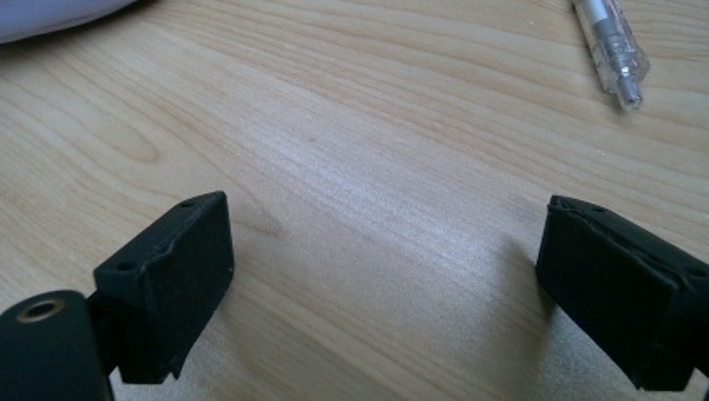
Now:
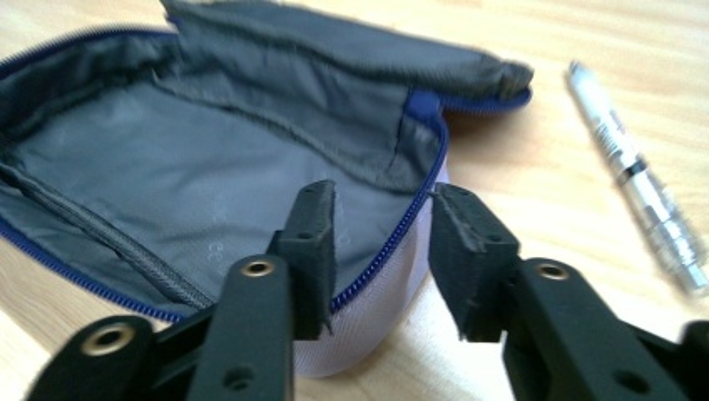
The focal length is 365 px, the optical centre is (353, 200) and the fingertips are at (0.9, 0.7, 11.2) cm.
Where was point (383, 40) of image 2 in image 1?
out of view
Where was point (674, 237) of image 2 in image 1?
[617, 50]
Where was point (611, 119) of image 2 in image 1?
out of view
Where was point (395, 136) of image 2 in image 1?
out of view
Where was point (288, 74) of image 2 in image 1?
out of view
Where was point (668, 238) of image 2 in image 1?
[610, 52]
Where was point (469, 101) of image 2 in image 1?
out of view
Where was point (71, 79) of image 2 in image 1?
out of view
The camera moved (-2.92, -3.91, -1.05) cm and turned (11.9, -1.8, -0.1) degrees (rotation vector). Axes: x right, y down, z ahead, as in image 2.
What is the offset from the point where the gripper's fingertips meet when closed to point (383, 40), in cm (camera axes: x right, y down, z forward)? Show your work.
Match in image 1: out of view, so can't triangulate
Depth: about 19.4 cm
Right of the camera = (x - centre x) * depth / focal length = (383 - 353) * 19.4 / 365 = 1.6 cm
Down from the camera = (y - centre y) * depth / focal length = (40 - 200) * 19.4 / 365 = -8.5 cm
From the fingertips = (right, down, depth) - fingertips = (1.6, -8.5, 19.4) - (0.9, 0.7, 11.2) = (0.7, -9.2, 8.2) cm
Is that point where the fingertips would close? no
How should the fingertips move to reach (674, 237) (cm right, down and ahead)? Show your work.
Match in image 1: (617, 50)
Lens distortion: small
Without the rotation = (617, 50) rotated by (-11.9, 1.8, 0.1) degrees = (618, 131)
Parallax in y = 131 - 237 = -106 px
Pixels from centre = 131 - 200 = -69 px
Depth = (focal length * move down - pixels from centre * move ahead) / parallax = (365 * (-3.91) - (-69) * (-1.05)) / (-106) = (-1427.15 - 72.45) / (-106) = -1499.6 / (-106) = 14.1 cm
Right of the camera = (x - centre x) * depth / focal length = (674 - 353) * 14.1 / 365 = 12.4 cm
Down from the camera = (y - centre y) * depth / focal length = (237 - 200) * 14.1 / 365 = 1.4 cm
From the fingertips = (right, down, depth) - fingertips = (12.4, 1.4, 14.1) - (0.9, 0.7, 11.2) = (11.5, 0.7, 2.9) cm
Is that point where the fingertips would close? no
